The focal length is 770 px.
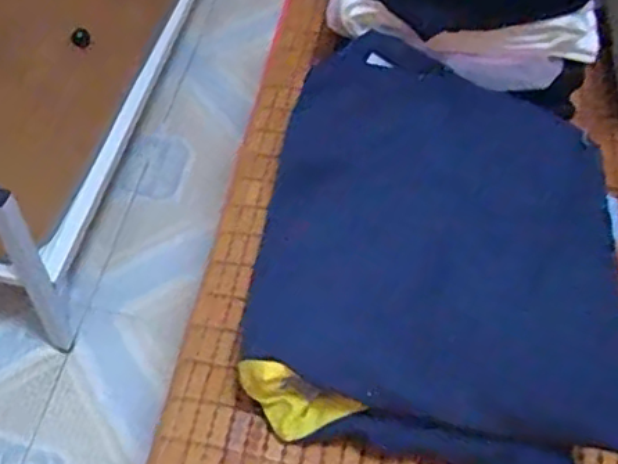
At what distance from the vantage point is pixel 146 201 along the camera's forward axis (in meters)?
1.342

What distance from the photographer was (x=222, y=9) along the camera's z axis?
1.847 meters

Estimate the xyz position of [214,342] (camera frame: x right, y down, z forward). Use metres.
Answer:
(-0.078, 0.091, 0.638)

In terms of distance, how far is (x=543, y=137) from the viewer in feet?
2.216

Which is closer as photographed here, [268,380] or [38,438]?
[268,380]

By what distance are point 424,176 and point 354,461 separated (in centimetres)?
24.2

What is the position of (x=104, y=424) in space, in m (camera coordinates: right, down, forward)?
(-0.302, 0.284, 1.140)

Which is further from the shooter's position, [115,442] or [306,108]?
[115,442]

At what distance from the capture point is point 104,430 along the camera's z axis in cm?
113.6

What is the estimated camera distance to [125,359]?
46.49 inches

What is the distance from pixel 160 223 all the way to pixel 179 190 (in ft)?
0.230

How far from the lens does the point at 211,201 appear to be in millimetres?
1308

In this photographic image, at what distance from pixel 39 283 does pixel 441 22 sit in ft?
2.001

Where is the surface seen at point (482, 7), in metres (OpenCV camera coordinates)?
(0.161, -0.209, 0.724)

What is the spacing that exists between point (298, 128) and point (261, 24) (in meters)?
1.136

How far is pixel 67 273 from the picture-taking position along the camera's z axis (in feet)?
4.051

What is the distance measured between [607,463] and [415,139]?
291 millimetres

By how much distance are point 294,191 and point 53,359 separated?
647 mm

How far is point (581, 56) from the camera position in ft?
2.522

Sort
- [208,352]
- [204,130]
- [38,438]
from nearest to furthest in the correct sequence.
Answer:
[208,352]
[38,438]
[204,130]

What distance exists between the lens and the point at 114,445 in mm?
1127

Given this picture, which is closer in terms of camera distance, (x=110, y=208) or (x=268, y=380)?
(x=268, y=380)

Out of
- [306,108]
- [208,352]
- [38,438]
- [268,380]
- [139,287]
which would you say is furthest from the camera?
[139,287]
